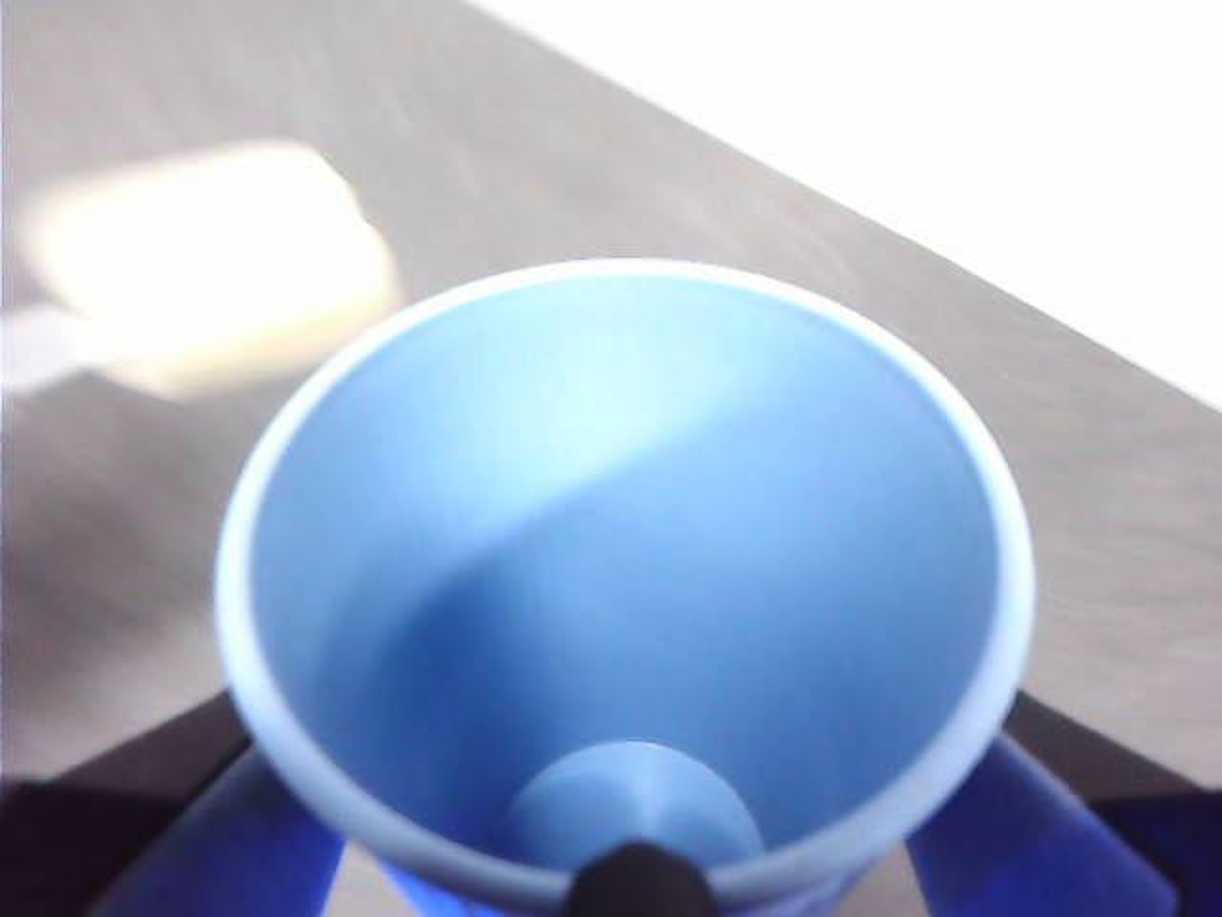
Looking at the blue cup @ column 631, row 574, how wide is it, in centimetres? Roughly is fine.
7 centimetres
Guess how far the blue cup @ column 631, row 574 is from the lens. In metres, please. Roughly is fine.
0.14 metres
